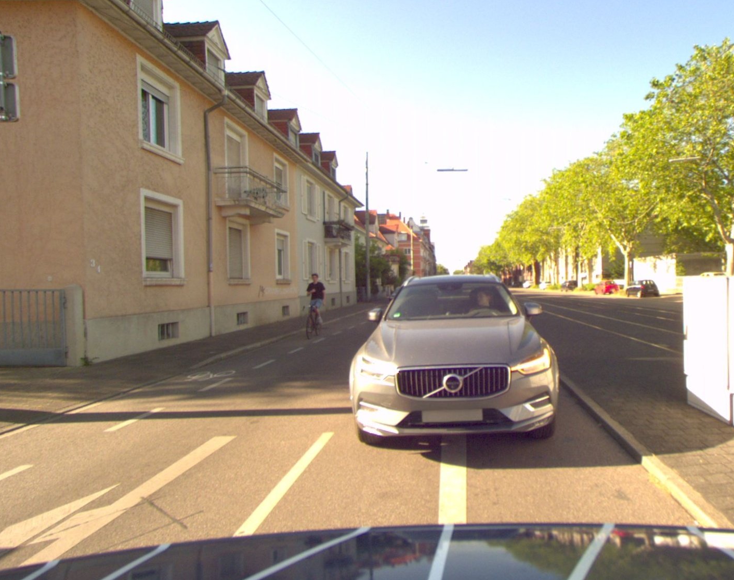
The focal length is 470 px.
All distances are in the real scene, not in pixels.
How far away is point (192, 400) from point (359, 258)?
3109 centimetres

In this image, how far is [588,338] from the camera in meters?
11.4

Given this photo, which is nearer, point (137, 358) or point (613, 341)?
point (613, 341)

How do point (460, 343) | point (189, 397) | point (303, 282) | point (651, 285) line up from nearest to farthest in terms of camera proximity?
1. point (460, 343)
2. point (189, 397)
3. point (303, 282)
4. point (651, 285)

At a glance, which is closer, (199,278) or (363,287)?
(199,278)

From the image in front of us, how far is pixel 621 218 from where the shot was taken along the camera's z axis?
38607mm

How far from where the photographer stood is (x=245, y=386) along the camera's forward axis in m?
8.69

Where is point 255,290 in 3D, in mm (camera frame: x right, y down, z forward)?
(-3834, 5, 18330)

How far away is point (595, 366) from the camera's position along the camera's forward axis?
25.4ft

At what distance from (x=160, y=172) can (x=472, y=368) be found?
11350mm

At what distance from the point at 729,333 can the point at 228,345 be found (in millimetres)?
12194

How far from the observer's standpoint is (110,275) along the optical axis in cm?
1117

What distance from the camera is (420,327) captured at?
637 cm

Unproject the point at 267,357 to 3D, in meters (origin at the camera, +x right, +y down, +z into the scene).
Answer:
(-2.29, 1.65, 12.23)

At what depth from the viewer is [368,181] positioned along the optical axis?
3913cm

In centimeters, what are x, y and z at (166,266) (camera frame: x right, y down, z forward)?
(-505, -62, 1356)

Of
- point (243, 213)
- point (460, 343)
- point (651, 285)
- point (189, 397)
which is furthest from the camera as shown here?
point (651, 285)

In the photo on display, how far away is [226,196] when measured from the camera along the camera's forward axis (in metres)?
16.0

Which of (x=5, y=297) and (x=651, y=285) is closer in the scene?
(x=5, y=297)

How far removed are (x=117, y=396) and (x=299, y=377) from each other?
9.32 ft

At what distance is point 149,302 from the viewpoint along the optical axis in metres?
12.5

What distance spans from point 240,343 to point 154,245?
135 inches

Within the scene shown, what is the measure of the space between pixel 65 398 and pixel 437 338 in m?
6.54
